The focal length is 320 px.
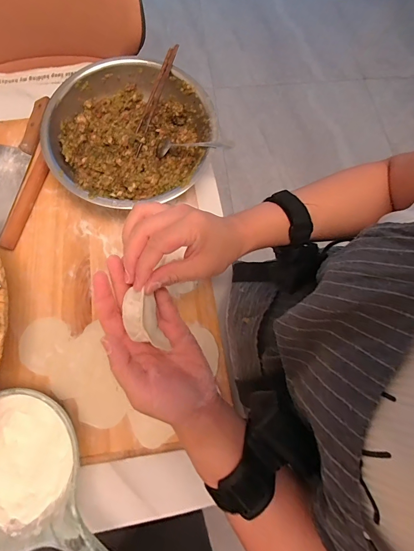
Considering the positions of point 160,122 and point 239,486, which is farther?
point 160,122

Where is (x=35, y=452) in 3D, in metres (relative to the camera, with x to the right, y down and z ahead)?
(-0.237, 0.225, 0.473)

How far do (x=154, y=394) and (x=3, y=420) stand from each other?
301 mm

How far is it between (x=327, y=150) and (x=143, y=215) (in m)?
1.427

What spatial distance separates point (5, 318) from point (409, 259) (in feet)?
1.388

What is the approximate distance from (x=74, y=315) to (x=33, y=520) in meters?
0.236

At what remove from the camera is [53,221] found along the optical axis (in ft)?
1.702

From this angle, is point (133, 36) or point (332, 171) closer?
point (133, 36)

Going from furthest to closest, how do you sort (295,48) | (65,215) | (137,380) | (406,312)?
(295,48) → (65,215) → (137,380) → (406,312)

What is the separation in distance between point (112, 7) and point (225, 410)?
737 mm

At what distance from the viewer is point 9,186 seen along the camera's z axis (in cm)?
50.1

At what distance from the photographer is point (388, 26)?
1589mm

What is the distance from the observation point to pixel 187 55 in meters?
1.356

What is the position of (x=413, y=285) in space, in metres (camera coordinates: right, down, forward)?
(0.129, -0.001, 0.231)

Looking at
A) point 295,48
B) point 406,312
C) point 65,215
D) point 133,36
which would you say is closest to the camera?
point 406,312

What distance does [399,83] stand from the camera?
1.636 m

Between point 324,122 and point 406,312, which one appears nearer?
point 406,312

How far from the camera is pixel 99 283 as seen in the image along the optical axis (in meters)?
0.294

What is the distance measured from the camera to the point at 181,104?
539 millimetres

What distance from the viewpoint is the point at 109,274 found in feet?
0.978

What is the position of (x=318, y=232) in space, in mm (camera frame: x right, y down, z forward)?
(123, -58, 378)

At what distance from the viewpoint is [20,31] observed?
0.535 meters

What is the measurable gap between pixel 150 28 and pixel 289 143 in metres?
0.888
